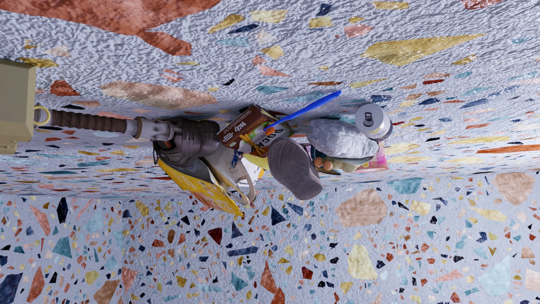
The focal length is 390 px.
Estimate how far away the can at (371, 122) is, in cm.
82.1
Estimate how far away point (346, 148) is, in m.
0.854
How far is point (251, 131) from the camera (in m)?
0.828
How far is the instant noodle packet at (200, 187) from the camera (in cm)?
99.6
